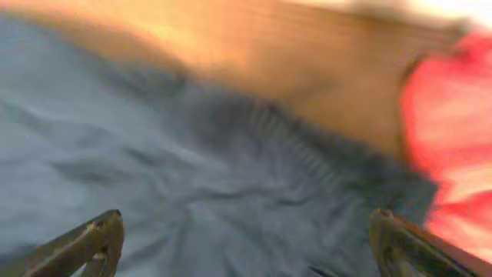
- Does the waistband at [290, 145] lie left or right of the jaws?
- Right
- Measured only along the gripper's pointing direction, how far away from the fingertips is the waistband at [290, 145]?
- Around 0.085 metres
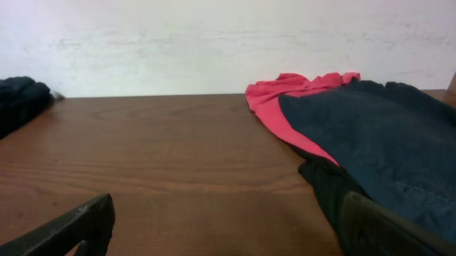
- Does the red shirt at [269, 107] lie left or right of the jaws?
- Right
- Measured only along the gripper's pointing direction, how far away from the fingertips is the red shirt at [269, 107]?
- Around 0.401 metres
